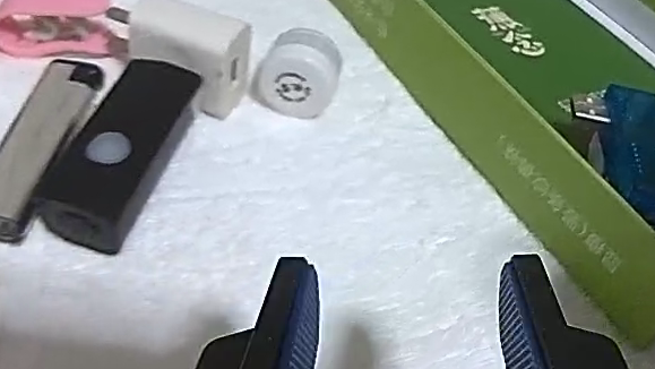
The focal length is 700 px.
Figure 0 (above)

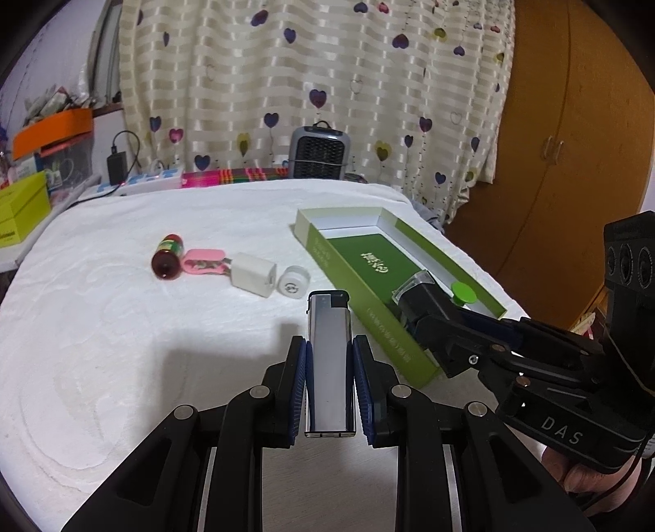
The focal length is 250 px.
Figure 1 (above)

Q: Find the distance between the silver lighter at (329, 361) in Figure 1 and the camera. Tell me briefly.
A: Estimated at 10.9 cm.
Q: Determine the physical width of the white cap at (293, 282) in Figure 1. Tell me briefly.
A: 2.8 cm wide.
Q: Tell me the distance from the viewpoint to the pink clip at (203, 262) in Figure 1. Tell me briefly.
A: 23.2 cm or so.
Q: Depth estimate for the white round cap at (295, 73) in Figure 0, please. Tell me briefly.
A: Close to 23.4 cm.
